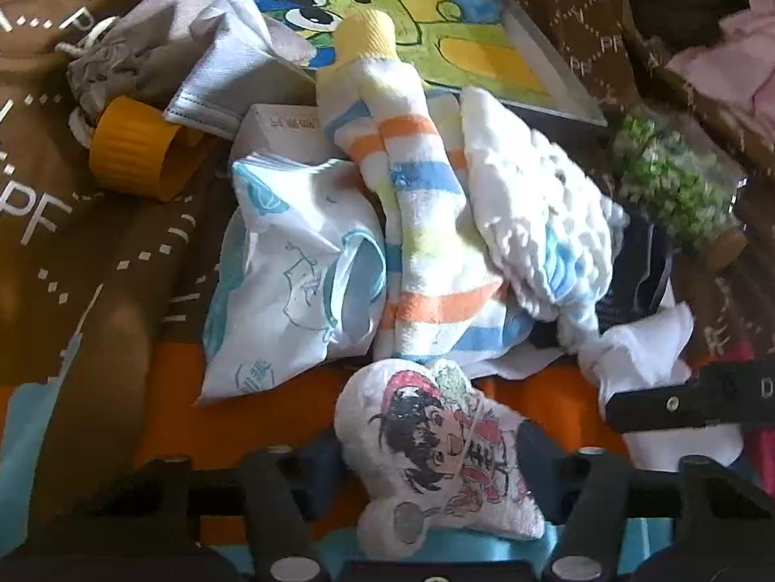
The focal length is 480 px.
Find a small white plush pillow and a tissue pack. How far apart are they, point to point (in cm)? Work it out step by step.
Small white plush pillow: at (437, 450), depth ~ 14.7 cm
Tissue pack: at (296, 284), depth ~ 14.0 cm
Difference across the image ~ 6.7 cm
Depth difference = 14.7 - 14.0 = 0.7 cm
Distance = sqrt(difference across the image**2 + depth difference**2) = sqrt(6.7**2 + 0.7**2) = 6.7 cm
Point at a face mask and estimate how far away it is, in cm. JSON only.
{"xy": [219, 57], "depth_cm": 15.7}
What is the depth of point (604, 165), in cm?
39.6
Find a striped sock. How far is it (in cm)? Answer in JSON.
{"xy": [411, 232], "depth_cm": 16.0}
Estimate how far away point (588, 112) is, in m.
0.409
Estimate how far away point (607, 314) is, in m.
0.261
